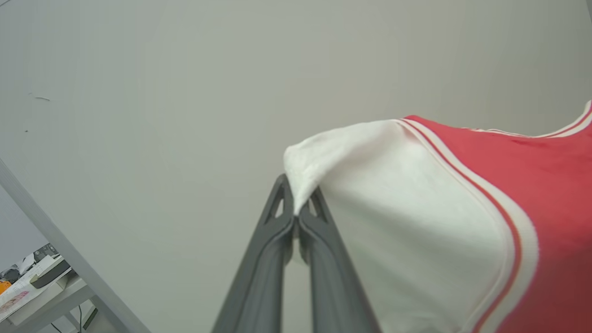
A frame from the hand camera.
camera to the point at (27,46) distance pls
Approx. 32.7 centimetres.
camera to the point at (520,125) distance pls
Approx. 57.7 centimetres.
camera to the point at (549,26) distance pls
Approx. 53.7 centimetres.
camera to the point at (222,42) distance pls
Approx. 38.9 centimetres.
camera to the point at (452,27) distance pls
Approx. 49.0 centimetres.
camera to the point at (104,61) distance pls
Approx. 35.3 centimetres.
